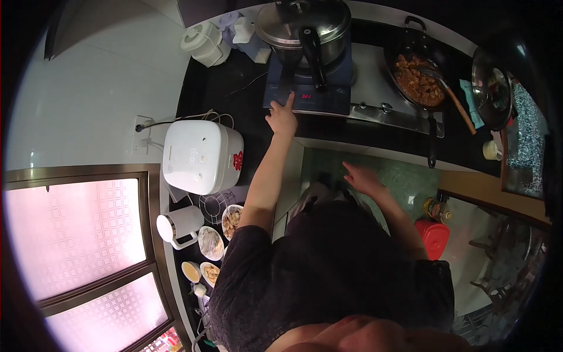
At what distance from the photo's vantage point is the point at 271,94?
0.607 meters

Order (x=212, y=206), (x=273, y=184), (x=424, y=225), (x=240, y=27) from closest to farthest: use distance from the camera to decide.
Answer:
(x=273, y=184) → (x=240, y=27) → (x=212, y=206) → (x=424, y=225)

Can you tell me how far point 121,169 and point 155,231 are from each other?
1.250 feet

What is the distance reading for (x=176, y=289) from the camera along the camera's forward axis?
0.860 metres

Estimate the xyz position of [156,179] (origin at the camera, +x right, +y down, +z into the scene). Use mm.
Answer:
(-649, 24, 765)

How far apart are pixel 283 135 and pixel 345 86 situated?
0.284m

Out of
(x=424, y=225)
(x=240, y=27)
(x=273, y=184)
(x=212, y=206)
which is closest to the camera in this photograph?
(x=273, y=184)

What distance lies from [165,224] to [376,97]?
1084mm

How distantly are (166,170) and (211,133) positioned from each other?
31.0cm

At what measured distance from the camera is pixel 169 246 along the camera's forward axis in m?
0.851

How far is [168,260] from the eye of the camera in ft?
2.746

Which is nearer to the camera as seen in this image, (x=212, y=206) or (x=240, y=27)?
(x=240, y=27)

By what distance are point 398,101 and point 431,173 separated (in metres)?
1.197

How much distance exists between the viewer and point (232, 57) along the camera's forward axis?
2.628 ft

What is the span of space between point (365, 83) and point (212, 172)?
70.7 cm

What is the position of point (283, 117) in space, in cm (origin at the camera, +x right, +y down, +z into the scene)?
(0.1, -16.6, 50.6)

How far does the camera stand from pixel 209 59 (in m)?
0.738

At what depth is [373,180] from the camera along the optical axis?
0.446 meters

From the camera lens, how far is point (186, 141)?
62.8 centimetres

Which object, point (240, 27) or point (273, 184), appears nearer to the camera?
point (273, 184)

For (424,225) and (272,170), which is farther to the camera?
(424,225)

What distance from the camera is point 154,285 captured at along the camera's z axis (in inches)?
28.01

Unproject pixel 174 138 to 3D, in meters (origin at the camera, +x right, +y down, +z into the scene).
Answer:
(-0.454, -0.154, 0.651)
